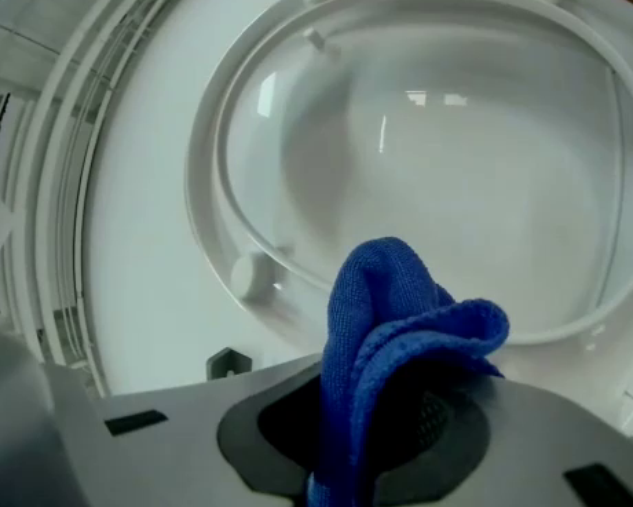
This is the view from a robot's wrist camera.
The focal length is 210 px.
Input: Tell me the distance between the blue cloth located at <380, 307> and the spot at pixel <475, 119>.
Output: It's about 7.1 inches.
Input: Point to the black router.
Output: The camera can't see the black router from here.
Input: The spot at pixel <397, 316>: less than 2 inches from camera? (Y/N)
Output: N.
Input: Depth to the spot at pixel <303, 113>, please.
Output: Approximately 8.3 inches.
